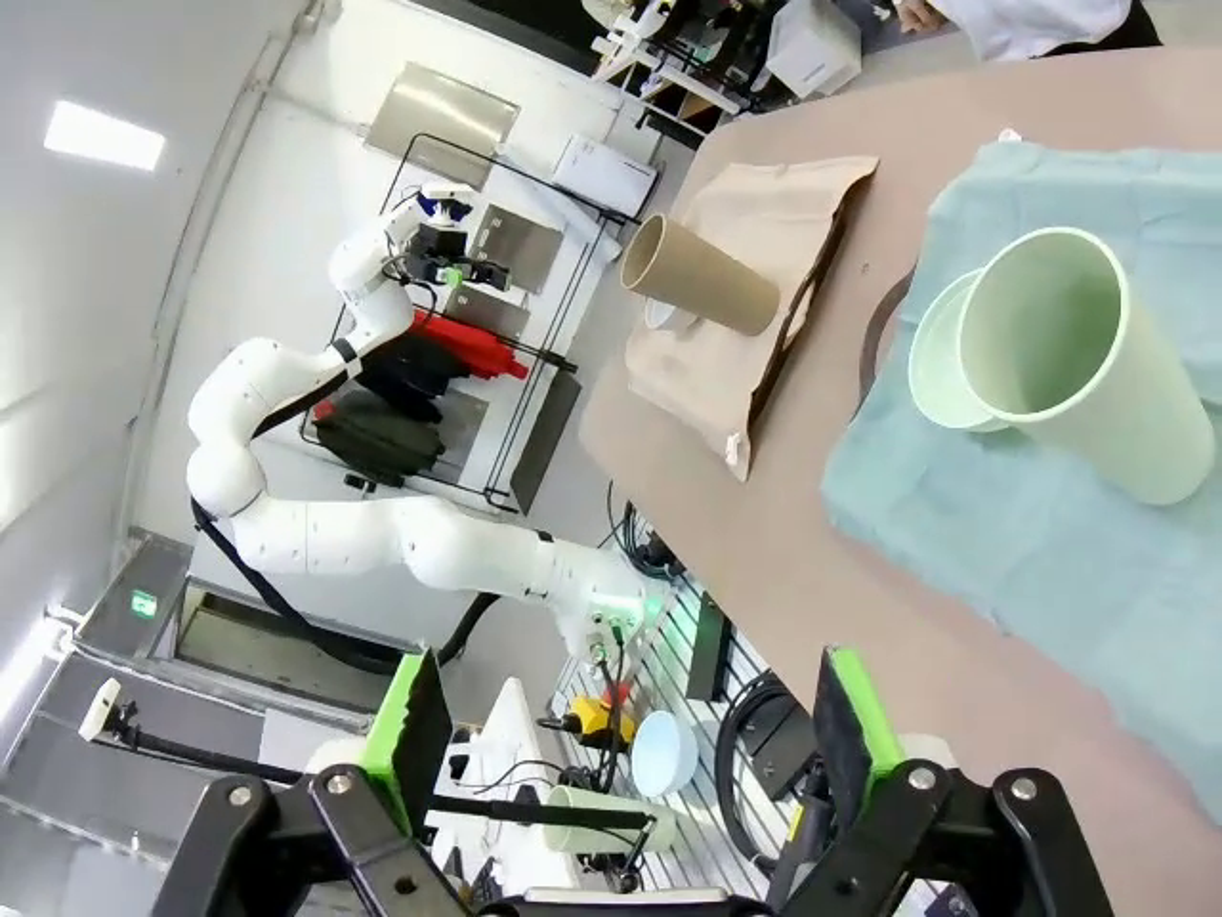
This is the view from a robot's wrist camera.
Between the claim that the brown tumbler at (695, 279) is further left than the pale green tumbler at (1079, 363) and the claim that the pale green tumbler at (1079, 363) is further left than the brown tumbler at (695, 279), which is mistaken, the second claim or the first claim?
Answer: The second claim.
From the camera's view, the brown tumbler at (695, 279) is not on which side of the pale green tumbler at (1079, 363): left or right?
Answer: Right.
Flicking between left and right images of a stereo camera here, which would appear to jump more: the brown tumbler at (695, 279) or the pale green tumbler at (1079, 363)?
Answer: The pale green tumbler.
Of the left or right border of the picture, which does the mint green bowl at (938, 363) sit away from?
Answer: Left.
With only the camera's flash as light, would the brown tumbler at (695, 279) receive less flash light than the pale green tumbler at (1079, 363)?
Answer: Yes.
